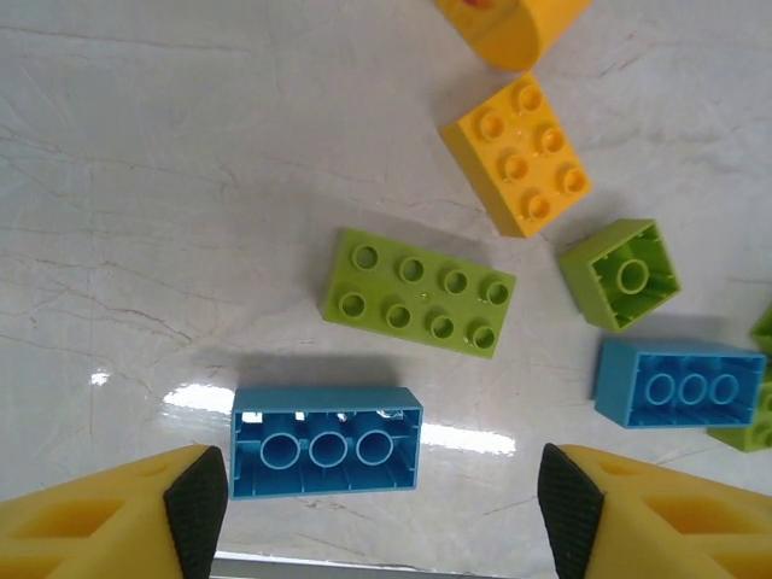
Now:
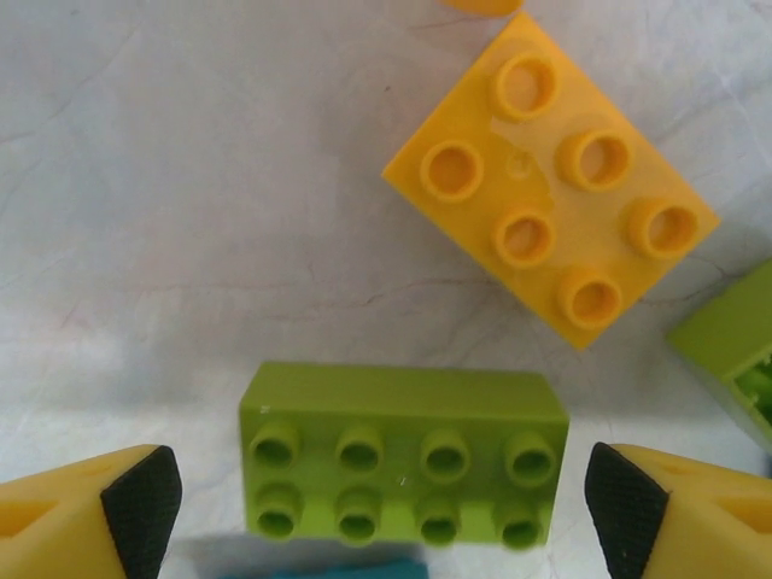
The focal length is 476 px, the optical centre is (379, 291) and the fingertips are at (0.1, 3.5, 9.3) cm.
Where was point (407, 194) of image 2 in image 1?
[468, 132]
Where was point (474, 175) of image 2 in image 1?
[501, 131]
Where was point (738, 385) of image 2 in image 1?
[594, 267]
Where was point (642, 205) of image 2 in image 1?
[566, 166]
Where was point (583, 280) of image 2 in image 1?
[537, 195]
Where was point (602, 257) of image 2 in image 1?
[547, 186]
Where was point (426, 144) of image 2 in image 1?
[484, 112]
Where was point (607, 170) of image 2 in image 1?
[554, 146]
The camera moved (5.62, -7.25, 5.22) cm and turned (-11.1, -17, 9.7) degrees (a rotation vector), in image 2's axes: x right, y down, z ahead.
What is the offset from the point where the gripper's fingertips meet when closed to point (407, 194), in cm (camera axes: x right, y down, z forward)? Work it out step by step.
Same point in image 1: (468, 132)
Lens distortion: small
Corrected for the turn = (468, 132) rotated by (11.1, 17, -9.7) degrees = (601, -33)
Disparity in y = -33 − 194 = -227 px
Pixels from centre = -33 − 291 = -324 px
Depth = (focal length × move down − pixels from centre × move ahead) ÷ disparity = (476 × (-7.25) − (-324) × 5.22) ÷ (-227) = (-3451 − (-1691.28)) ÷ (-227) = -1759.72 ÷ (-227) = 7.8 cm
Right of the camera = (x − centre x) × depth ÷ focal length = (407 − 379) × 7.8 ÷ 476 = 0.5 cm
Down from the camera = (y − centre y) × depth ÷ focal length = (194 − 291) × 7.8 ÷ 476 = -1.6 cm
Offset = (right, down, depth) − fingertips = (0.5, -1.6, 7.8) − (0.1, 3.5, 9.3) = (0.4, -5.1, -1.5) cm
Between the fingers? no
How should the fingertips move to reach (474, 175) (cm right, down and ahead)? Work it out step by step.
Same point in image 1: (501, 131)
Lens distortion: small
Corrected for the turn = (501, 131) rotated by (11.1, 17, -9.7) degrees = (645, -48)
Disparity in y = -48 − 175 = -223 px
Pixels from centre = -48 − 291 = -339 px
Depth = (focal length × move down − pixels from centre × move ahead) ÷ disparity = (476 × (-7.25) − (-339) × 5.22) ÷ (-223) = (-3451 − (-1769.58)) ÷ (-223) = -1681.42 ÷ (-223) = 7.5 cm
Right of the camera = (x − centre x) × depth ÷ focal length = (474 − 379) × 7.5 ÷ 476 = 1.5 cm
Down from the camera = (y − centre y) × depth ÷ focal length = (175 − 291) × 7.5 ÷ 476 = -1.8 cm
Offset = (right, down, depth) − fingertips = (1.5, -1.8, 7.5) − (0.1, 3.5, 9.3) = (1.4, -5.3, -1.8) cm
Between the fingers? no
